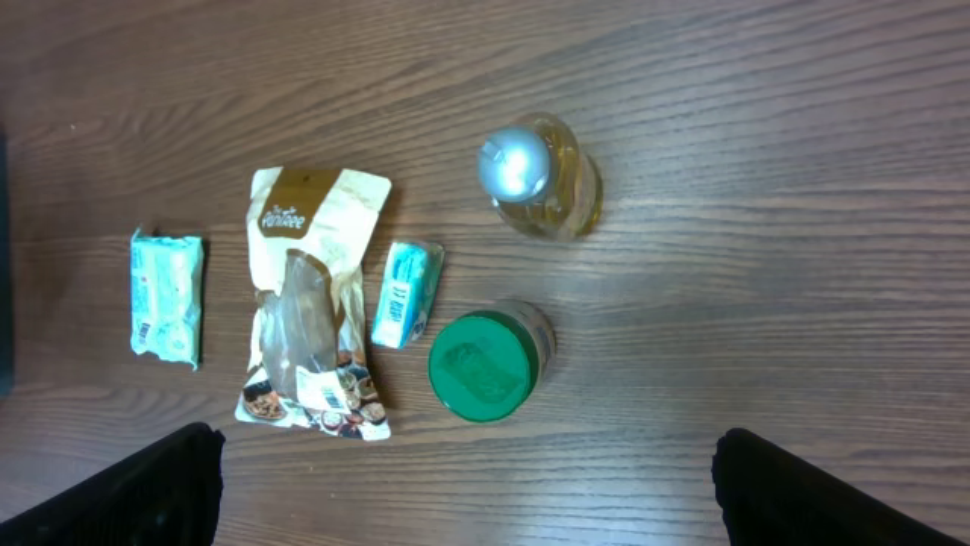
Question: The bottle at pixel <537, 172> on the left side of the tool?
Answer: no

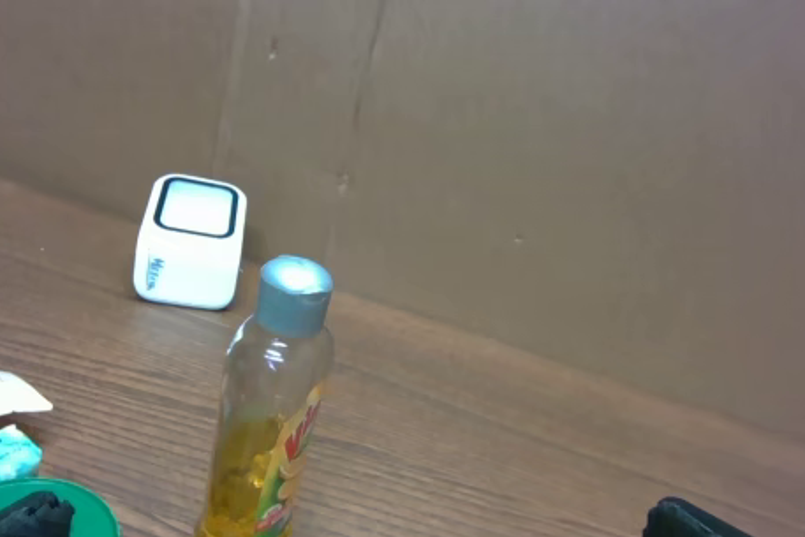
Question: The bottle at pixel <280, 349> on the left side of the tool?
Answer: yes

